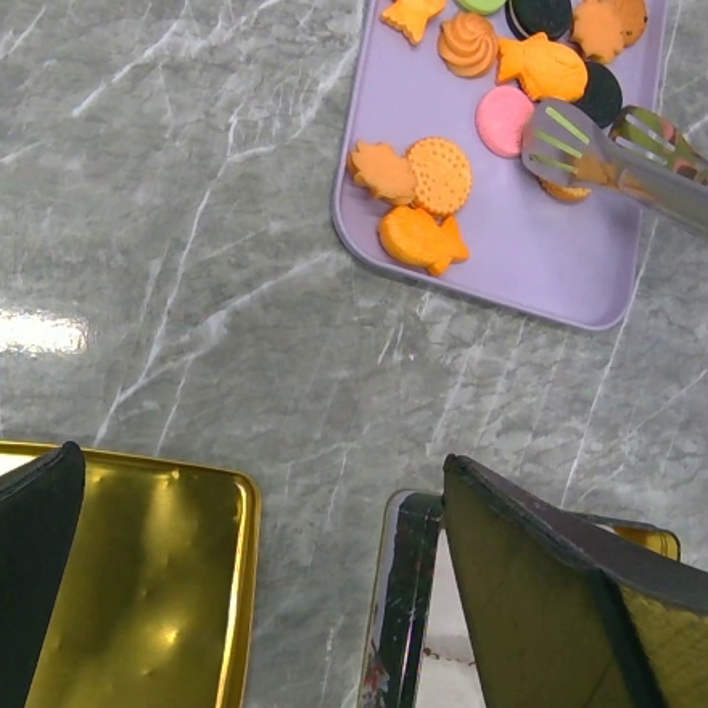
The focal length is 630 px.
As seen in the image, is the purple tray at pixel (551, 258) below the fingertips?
No.

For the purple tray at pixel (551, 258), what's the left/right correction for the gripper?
Lining my fingers up with the purple tray at pixel (551, 258) takes a sideways move of 17.8 cm to the right.

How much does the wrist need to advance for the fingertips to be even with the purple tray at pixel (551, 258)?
To be level with the purple tray at pixel (551, 258), the gripper must still advance 25.2 cm.

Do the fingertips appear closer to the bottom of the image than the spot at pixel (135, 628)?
No.

